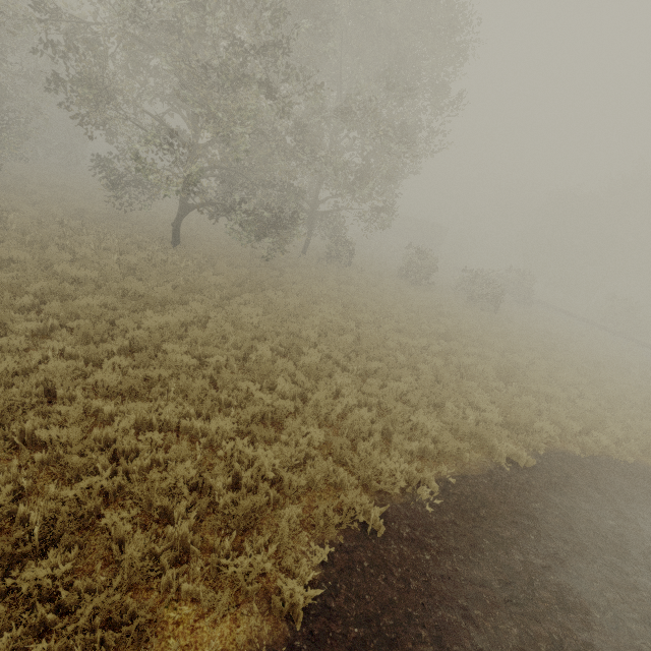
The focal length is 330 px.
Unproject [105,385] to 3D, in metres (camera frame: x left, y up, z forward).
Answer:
(4.35, -1.18, 6.43)

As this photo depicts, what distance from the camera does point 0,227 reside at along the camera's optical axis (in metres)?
13.6

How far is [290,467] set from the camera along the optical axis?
18.6 feet

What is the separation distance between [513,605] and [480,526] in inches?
50.1

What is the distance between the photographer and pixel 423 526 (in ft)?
18.8

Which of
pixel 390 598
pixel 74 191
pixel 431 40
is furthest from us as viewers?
pixel 74 191

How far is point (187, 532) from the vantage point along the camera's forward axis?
4.18 m

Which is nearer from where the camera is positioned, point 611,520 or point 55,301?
point 611,520

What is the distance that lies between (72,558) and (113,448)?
1.55 meters

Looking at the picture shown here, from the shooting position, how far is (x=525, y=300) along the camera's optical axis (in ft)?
96.0

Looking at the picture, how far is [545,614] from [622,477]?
6.19m

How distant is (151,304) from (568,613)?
1145cm

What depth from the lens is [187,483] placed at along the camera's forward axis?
5164mm

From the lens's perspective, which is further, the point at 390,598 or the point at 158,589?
the point at 390,598

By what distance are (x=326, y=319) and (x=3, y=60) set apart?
68.9 ft

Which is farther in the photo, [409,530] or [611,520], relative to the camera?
[611,520]

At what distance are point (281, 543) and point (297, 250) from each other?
22711mm

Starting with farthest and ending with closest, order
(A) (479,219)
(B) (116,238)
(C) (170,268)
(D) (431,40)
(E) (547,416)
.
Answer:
(A) (479,219) > (D) (431,40) > (B) (116,238) > (C) (170,268) > (E) (547,416)

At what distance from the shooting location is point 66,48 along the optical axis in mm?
11211

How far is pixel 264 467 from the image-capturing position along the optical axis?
5.46 meters

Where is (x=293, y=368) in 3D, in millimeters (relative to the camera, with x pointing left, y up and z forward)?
(828, -1117, 8414)
